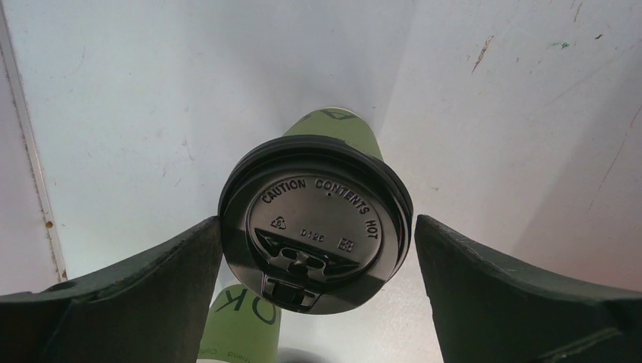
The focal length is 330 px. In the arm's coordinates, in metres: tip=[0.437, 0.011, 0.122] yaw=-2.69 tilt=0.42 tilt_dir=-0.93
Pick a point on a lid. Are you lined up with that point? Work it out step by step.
Lid: at (315, 212)
Where the gripper would land: (319, 221)
Offset right in the picture ≈ -0.001 m
Offset up in the picture ≈ 0.013 m
Picture right, in the arm's axes = (cos(yaw), sin(yaw)) = (cos(-2.69), sin(-2.69)) = (-0.900, -0.436)
Picture up, in the arm's axes = (-sin(yaw), cos(yaw)) = (0.436, -0.900)
Move = offset right * picture right + offset up * picture up = -0.001 * (-0.900, -0.436) + 0.013 * (0.436, -0.900) = (0.007, -0.011) m
Target = tip + move = (0.437, 0.011) + (0.007, -0.011) = (0.444, 0.000) m
Length of the move = sqrt(0.007^2 + (-0.011)^2) = 0.013 m
Lined up (within 0.02 m)? 0.013 < 0.02, so yes
